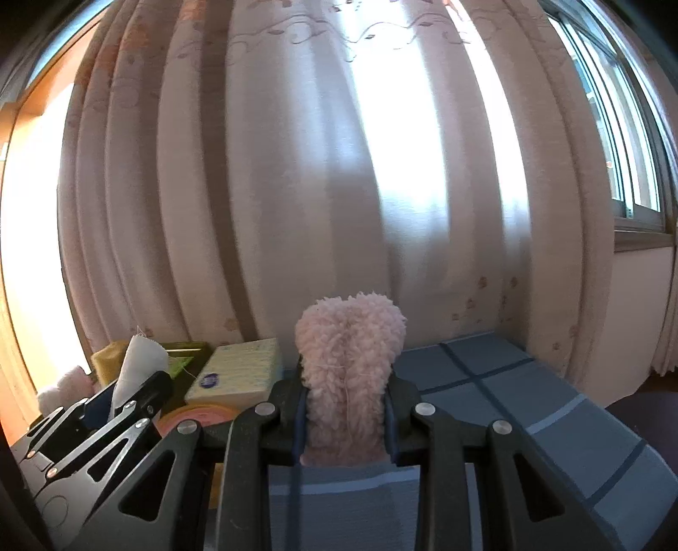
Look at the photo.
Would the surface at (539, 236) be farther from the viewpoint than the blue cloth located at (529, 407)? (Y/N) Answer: Y
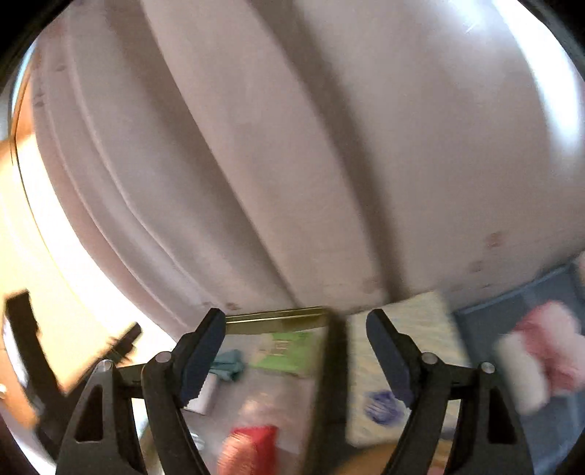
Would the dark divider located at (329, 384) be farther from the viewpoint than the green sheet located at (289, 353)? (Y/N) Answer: N
